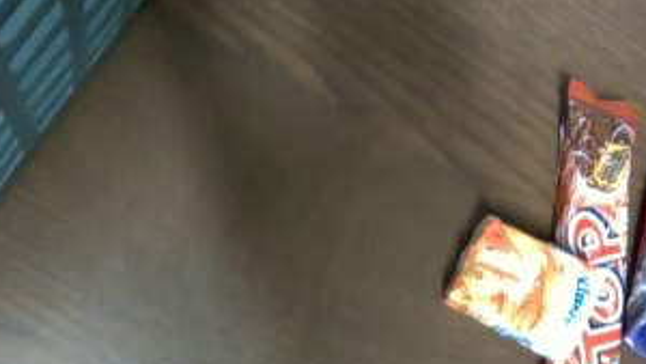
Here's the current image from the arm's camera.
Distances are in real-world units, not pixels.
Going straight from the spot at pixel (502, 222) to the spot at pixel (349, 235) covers 83 mm.
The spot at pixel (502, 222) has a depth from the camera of 376 mm.
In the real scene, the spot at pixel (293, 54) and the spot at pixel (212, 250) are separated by 118 mm, point to point.
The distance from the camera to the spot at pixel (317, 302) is 372 mm.
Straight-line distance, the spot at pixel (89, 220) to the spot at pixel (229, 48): 118 mm.
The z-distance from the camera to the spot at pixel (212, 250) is 366 mm.
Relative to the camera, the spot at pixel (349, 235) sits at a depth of 384 mm.
